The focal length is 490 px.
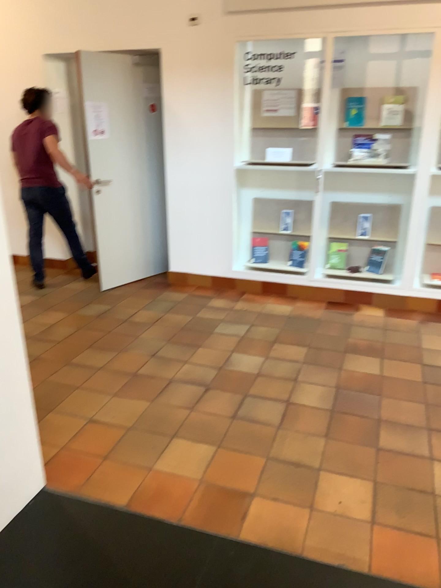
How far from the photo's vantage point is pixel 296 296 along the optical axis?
4.33 metres

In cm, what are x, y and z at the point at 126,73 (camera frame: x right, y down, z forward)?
(-82, -187, 427)

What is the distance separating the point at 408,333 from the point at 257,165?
1937 millimetres

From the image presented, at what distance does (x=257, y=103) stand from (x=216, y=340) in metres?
2.28

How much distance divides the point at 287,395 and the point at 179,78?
9.50 ft

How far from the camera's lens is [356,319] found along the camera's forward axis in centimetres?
393

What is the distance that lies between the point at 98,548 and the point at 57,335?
202cm

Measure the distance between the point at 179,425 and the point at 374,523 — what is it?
107cm

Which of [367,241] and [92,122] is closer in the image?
[92,122]

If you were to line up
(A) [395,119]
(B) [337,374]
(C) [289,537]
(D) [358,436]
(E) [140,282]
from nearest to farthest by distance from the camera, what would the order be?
1. (C) [289,537]
2. (D) [358,436]
3. (B) [337,374]
4. (A) [395,119]
5. (E) [140,282]

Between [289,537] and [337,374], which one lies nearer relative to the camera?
[289,537]

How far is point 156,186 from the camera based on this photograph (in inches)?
190

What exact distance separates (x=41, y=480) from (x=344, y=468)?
1.38m

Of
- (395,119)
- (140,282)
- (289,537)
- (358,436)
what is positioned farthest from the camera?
(140,282)

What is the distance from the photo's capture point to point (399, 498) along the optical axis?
82.5 inches

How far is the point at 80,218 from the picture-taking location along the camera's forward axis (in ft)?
15.7

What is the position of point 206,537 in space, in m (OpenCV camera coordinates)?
(-0.05, 0.98, 1.91)

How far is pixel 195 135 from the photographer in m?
4.35

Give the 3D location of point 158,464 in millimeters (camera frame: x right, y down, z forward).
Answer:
(-288, 833, 2303)

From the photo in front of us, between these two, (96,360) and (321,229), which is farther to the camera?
(321,229)

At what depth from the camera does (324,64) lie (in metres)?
3.82

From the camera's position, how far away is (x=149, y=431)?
2.53 meters

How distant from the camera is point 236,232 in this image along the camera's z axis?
483cm
